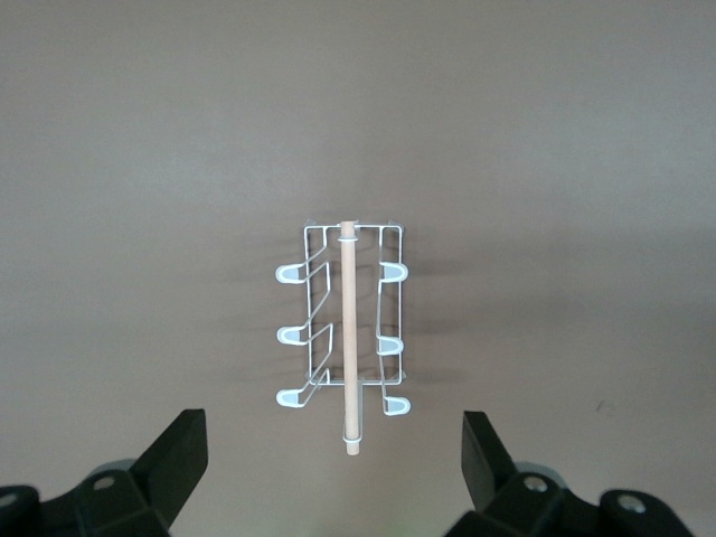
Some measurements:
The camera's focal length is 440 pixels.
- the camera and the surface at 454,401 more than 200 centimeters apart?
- nope
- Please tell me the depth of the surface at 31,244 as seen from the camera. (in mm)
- The surface at 31,244 sits about 614 millimeters away.
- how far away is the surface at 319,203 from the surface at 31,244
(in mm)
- ~417 millimeters
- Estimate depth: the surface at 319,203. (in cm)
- Looks like 59.8 centimeters.
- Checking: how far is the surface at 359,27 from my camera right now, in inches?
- Maybe 22.1 inches.
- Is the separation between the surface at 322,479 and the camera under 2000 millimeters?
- yep
